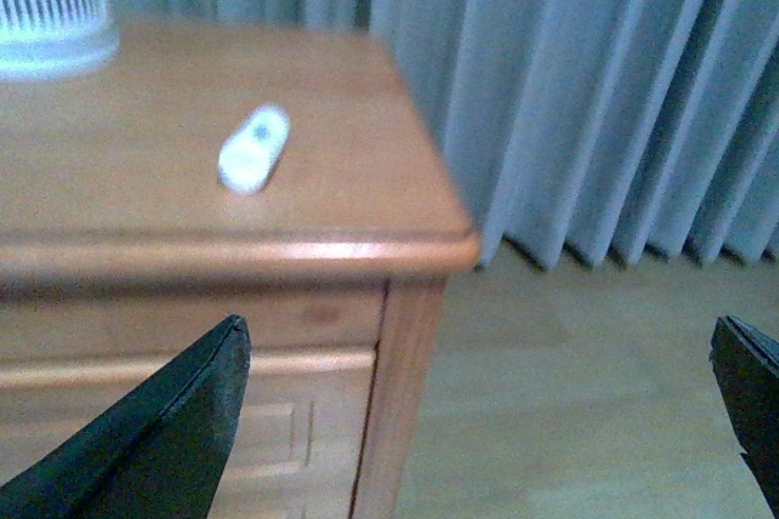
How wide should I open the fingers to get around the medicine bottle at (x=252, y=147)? I'd put it at 3.0 centimeters.
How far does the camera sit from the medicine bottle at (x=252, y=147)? Its depth is about 33.2 centimeters.
